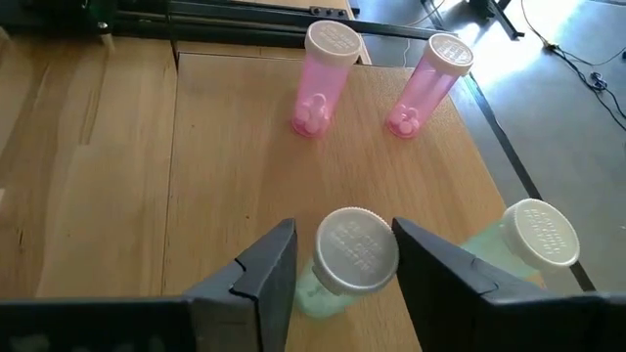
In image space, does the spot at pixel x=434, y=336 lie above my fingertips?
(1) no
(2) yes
1
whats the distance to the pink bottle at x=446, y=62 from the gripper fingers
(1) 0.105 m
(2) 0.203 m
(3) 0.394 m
1
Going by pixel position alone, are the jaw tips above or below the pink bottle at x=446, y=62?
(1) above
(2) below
2
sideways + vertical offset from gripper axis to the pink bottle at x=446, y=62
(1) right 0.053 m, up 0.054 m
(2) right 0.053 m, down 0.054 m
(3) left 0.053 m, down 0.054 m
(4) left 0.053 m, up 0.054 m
1
